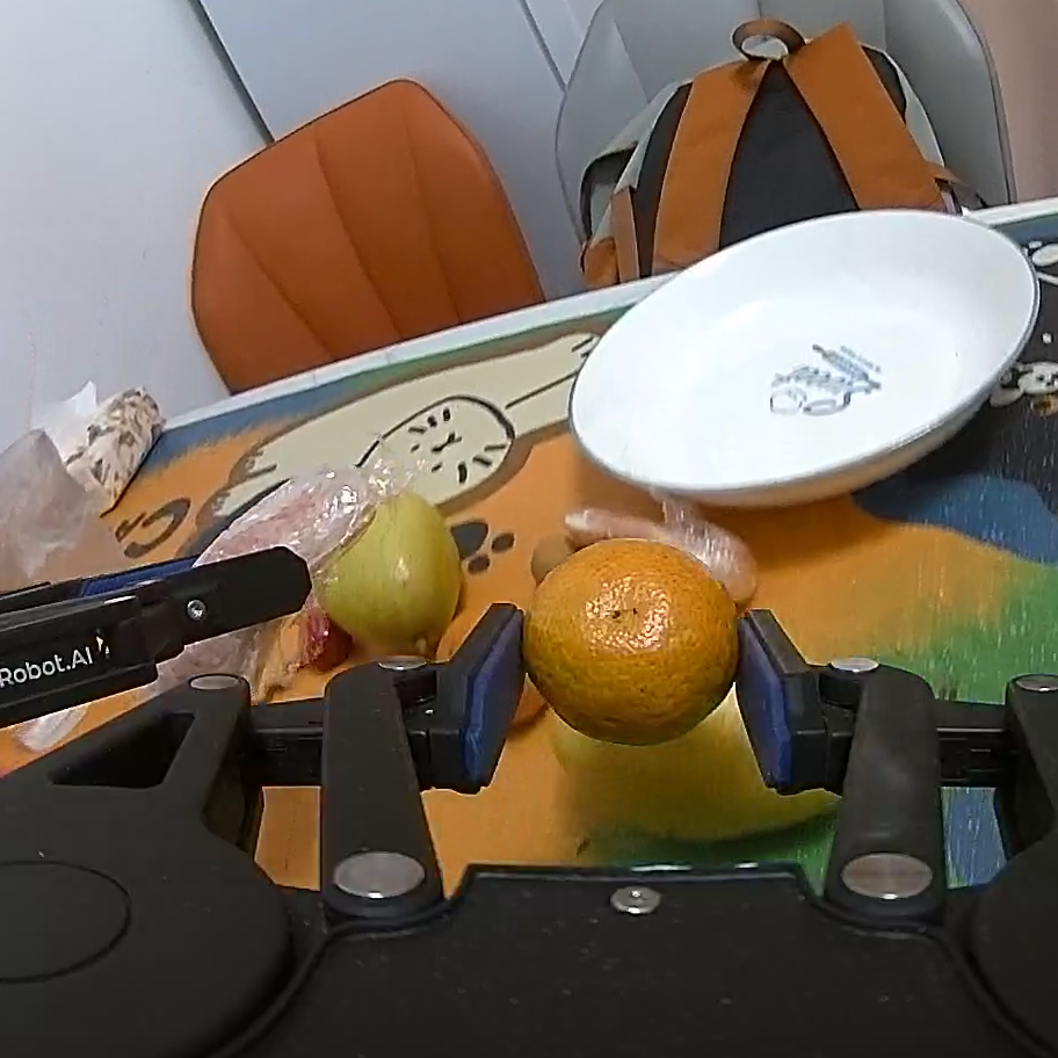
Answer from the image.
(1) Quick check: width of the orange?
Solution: approximately 0.033 metres
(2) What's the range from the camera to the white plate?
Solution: approximately 0.391 metres
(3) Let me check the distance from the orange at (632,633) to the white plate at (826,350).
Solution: approximately 0.286 metres
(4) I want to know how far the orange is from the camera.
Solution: approximately 0.127 metres
